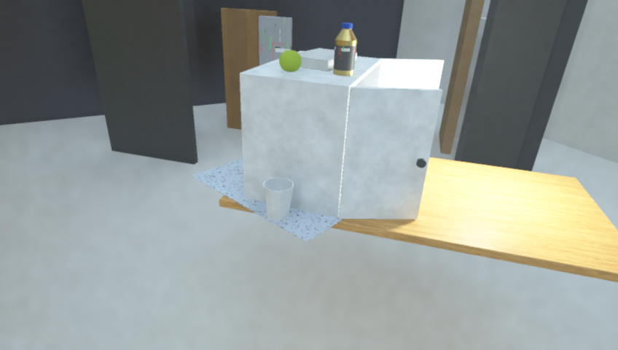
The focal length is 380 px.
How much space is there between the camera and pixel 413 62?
143.6 cm

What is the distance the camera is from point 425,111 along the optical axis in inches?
40.43

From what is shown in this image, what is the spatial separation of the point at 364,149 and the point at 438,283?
3.939 ft

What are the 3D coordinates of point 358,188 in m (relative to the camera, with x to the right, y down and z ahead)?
(0.144, 0.039, 1.119)

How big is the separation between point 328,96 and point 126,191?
7.005ft

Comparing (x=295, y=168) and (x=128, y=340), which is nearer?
(x=295, y=168)

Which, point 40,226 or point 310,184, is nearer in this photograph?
point 310,184

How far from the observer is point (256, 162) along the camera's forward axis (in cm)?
118.6

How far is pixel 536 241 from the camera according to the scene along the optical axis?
3.625ft

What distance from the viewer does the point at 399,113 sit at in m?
1.02

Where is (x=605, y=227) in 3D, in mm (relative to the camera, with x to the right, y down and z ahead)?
(921, 162, 1192)

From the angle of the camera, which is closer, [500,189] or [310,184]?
[310,184]

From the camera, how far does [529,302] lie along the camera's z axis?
1859 mm

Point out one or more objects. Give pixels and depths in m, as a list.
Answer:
- bottle (345, 51): 1.081 m
- cup (278, 198): 1.099 m

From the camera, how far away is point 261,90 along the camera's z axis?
1.08 metres

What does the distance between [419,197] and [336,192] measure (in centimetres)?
25.0

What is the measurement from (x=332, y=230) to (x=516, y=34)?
1717 mm

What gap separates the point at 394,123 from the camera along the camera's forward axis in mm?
1037
